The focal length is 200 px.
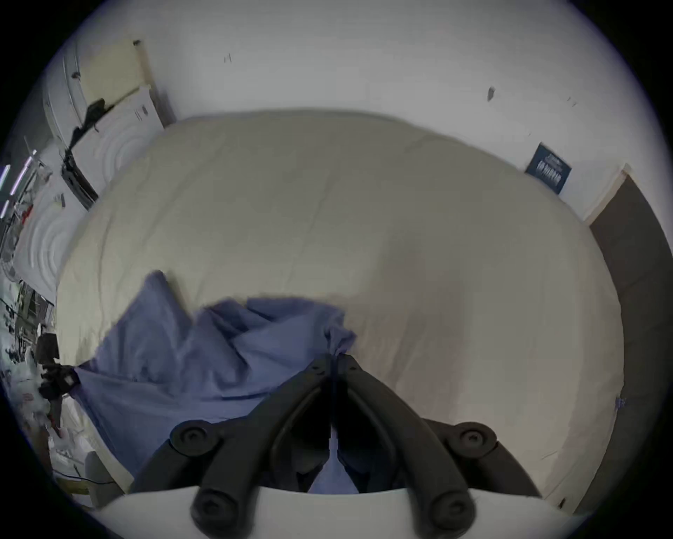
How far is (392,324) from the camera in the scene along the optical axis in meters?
0.198

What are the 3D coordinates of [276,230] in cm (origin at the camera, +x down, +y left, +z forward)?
(-5.3, 8.0, 25.6)

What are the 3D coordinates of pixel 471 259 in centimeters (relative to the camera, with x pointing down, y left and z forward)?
(-1.5, -18.6, 23.3)

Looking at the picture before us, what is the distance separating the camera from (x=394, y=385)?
16.8 cm

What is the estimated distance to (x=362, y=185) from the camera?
0.301 meters

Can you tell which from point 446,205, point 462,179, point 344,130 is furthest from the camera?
point 344,130

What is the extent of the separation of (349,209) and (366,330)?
167 millimetres

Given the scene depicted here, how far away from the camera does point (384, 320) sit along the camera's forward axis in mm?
200

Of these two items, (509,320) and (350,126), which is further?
(350,126)

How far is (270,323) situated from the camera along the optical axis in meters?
0.191

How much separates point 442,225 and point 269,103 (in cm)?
81.8

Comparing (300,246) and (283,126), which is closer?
(300,246)

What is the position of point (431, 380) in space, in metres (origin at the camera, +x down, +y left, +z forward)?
(0.112, -0.096, 0.167)

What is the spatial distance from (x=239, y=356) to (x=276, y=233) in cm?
15.8

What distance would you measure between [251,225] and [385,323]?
219 mm

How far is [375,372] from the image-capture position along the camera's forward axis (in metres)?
0.175

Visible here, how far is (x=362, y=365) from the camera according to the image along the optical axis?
17.9cm

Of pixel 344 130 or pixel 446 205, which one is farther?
pixel 344 130

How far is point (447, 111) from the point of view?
42.4 centimetres

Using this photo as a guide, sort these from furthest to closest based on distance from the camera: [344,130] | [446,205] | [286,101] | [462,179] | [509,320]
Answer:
[286,101]
[344,130]
[462,179]
[446,205]
[509,320]

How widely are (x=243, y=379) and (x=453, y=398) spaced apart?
214 millimetres

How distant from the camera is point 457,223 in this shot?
0.864 ft

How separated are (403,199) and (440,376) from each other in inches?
9.77
